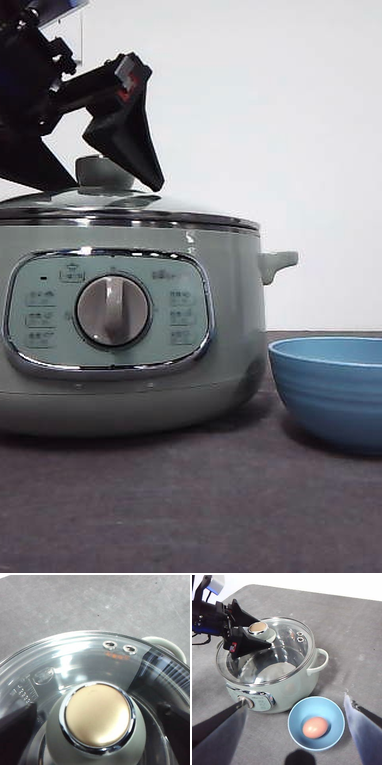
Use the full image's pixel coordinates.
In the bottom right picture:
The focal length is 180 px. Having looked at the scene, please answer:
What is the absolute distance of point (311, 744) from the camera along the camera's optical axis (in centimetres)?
38.2

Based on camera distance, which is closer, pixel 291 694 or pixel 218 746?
pixel 218 746

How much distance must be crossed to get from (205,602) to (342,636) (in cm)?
43.7

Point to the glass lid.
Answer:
(266, 652)

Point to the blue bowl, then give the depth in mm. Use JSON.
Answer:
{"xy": [298, 713], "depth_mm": 416}

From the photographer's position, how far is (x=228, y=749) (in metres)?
0.103

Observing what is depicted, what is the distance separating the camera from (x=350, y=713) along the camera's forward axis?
11.8cm

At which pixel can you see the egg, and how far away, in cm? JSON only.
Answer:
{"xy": [314, 727], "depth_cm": 38.2}

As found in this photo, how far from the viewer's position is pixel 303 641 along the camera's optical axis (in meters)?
0.442

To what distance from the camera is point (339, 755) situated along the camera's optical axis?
0.374m

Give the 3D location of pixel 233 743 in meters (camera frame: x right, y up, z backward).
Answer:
(-0.032, -0.044, -0.109)

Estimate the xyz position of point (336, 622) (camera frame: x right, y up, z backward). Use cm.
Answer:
(18.9, 18.2, -67.2)

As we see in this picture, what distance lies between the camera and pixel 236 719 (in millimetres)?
110

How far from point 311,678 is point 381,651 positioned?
0.274 m

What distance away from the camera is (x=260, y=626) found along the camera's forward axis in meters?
0.391

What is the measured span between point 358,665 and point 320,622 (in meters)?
0.254

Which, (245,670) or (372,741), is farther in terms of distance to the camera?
(245,670)

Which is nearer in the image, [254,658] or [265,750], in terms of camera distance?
[265,750]

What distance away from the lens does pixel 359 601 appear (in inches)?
28.97

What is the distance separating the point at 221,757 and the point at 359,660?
512 millimetres
